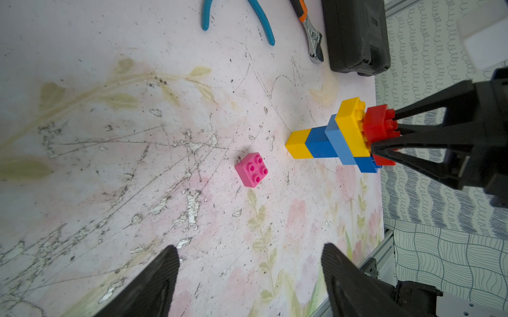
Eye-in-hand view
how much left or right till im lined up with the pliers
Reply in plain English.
1.1 inches to the right, approximately.

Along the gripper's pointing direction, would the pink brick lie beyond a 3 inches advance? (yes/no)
yes

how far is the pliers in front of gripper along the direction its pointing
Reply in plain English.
10.2 inches more.

